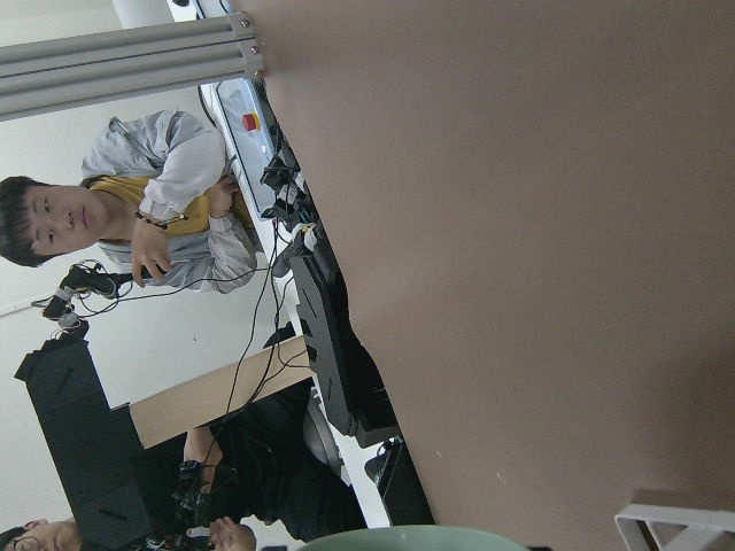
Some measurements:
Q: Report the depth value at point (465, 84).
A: 34.2 centimeters.
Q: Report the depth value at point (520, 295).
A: 36.3 centimeters.
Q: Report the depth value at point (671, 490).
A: 30.3 centimeters.
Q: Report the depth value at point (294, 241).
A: 81.0 centimeters.
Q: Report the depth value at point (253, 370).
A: 116.0 centimeters.
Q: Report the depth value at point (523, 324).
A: 37.1 centimeters.
